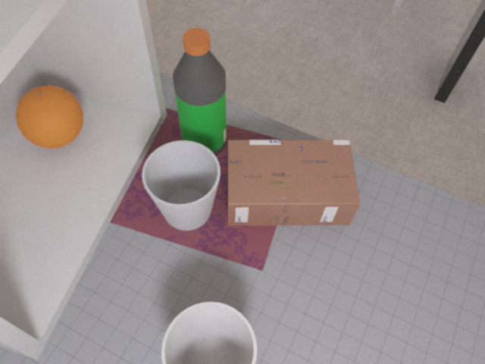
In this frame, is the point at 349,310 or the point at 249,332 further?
the point at 349,310

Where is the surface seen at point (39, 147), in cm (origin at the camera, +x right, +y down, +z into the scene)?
(-28.1, -4.8, 64.0)

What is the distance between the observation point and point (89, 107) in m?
0.68

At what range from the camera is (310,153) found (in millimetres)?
593

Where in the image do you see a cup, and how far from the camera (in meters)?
(183, 183), 0.617 meters

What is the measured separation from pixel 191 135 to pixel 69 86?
216mm

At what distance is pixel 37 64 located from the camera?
66.4 centimetres

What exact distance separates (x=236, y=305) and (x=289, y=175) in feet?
0.56

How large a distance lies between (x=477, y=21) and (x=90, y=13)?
4.405 ft

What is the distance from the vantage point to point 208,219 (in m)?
0.61

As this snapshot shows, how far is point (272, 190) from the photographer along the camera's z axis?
56.3 centimetres

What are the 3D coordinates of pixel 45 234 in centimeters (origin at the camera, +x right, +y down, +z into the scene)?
(-24.5, 6.5, 57.3)

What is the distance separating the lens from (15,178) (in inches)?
24.14

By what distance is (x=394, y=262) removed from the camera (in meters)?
0.58

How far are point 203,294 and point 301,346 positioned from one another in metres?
0.13

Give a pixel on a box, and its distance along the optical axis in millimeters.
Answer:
(291,183), 569 millimeters

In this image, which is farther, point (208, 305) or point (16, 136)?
point (16, 136)

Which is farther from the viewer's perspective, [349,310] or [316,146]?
[316,146]

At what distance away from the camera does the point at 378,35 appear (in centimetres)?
196.4
